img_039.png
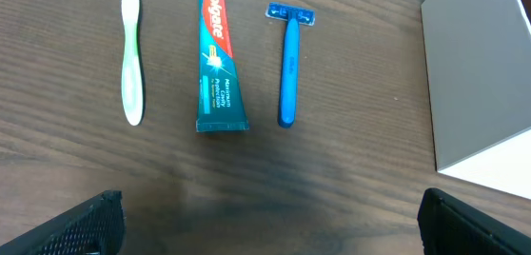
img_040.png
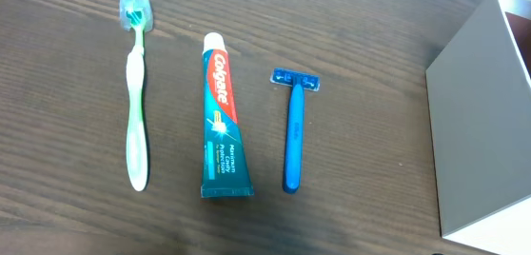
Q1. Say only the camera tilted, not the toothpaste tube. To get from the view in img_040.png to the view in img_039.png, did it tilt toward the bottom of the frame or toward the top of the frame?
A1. Toward the bottom of the frame.

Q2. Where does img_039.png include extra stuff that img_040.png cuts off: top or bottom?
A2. Bottom.

